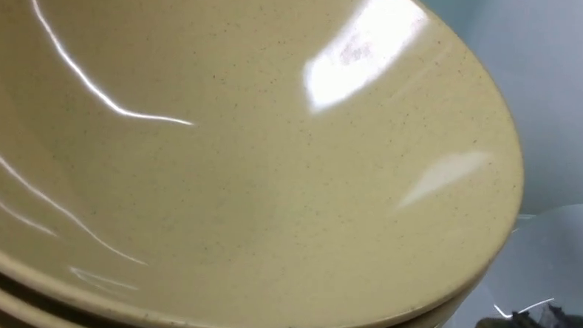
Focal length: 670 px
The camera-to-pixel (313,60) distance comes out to 31.0 cm.
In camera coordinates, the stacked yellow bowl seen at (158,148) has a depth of 29.4 cm.
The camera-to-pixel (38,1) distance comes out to 26.8 cm.
